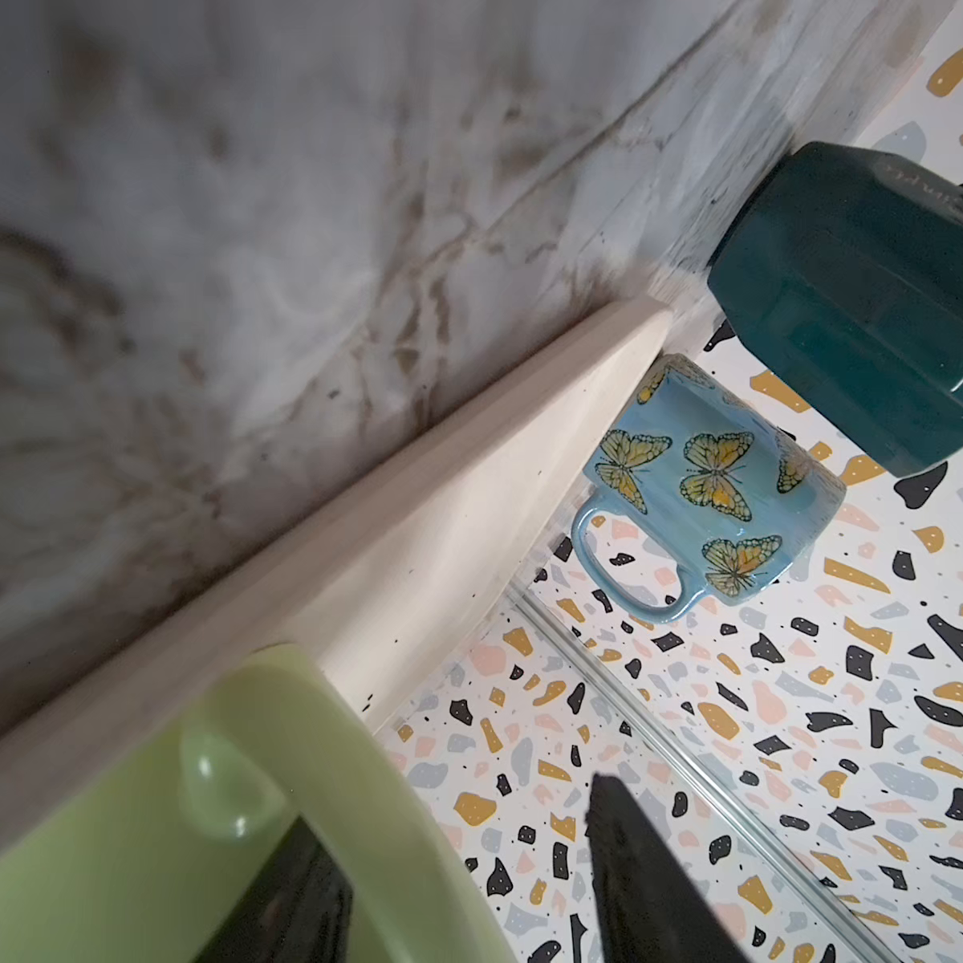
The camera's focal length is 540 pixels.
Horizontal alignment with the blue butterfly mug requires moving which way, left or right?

Right, that's it.

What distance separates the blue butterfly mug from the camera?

0.275 m, roughly.

